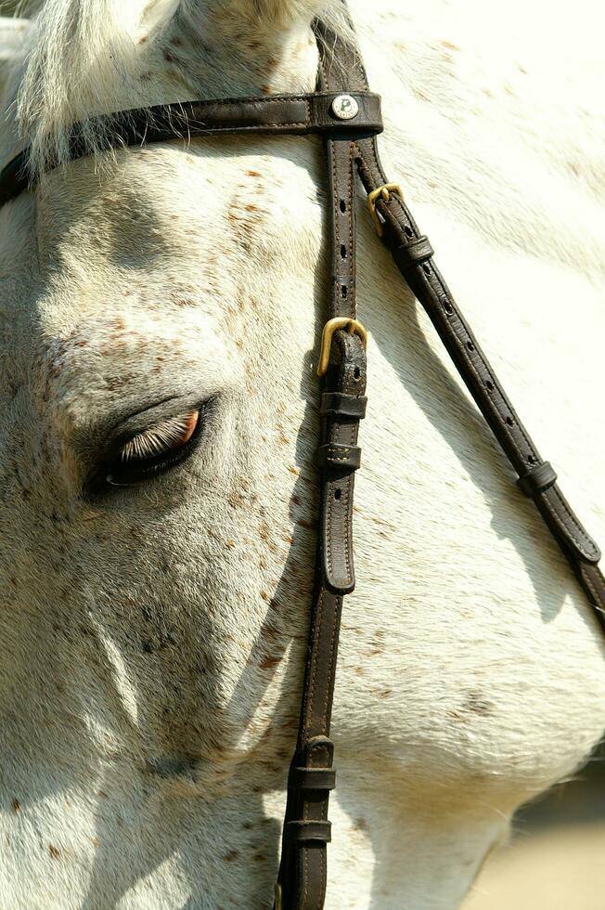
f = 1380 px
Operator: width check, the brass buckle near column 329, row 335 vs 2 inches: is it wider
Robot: No
